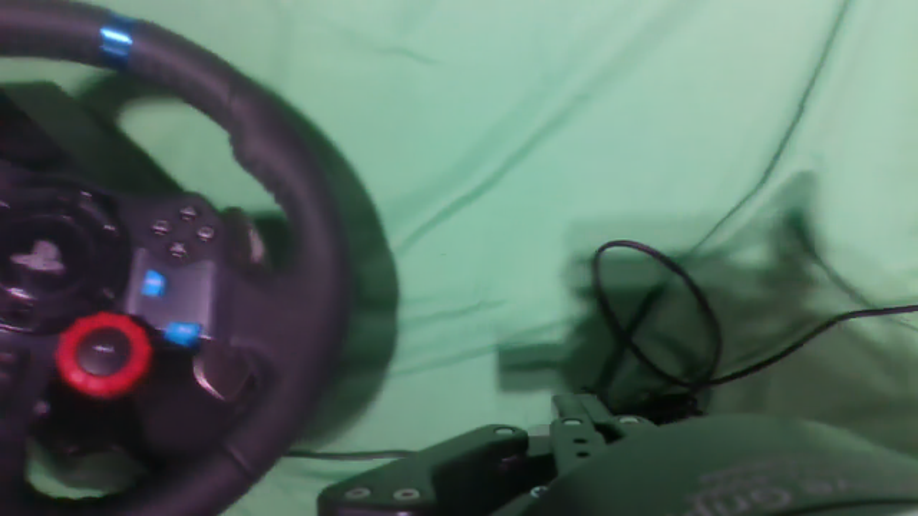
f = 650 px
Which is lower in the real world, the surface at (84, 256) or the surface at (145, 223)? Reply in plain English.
Of the surface at (84, 256) and the surface at (145, 223), the surface at (145, 223) is lower.
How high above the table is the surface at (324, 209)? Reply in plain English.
Relative to the table, the height of the surface at (324, 209) is 9.6 cm.
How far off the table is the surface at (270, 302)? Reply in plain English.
Relative to the table, the height of the surface at (270, 302) is 12.9 cm.
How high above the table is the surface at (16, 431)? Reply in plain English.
Measured up from the table, the surface at (16, 431) is at 20.0 cm.
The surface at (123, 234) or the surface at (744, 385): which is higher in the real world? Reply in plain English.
Of the surface at (123, 234) and the surface at (744, 385), the surface at (123, 234) is higher.
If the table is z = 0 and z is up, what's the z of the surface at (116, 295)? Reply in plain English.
Relative to the table, the height of the surface at (116, 295) is 15.3 cm.
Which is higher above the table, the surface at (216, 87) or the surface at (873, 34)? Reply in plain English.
Of the surface at (216, 87) and the surface at (873, 34), the surface at (216, 87) is higher.
